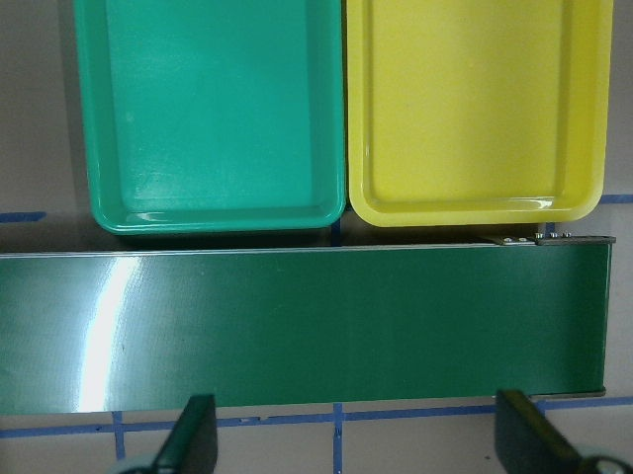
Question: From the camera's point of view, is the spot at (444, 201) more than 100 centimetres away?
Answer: No.

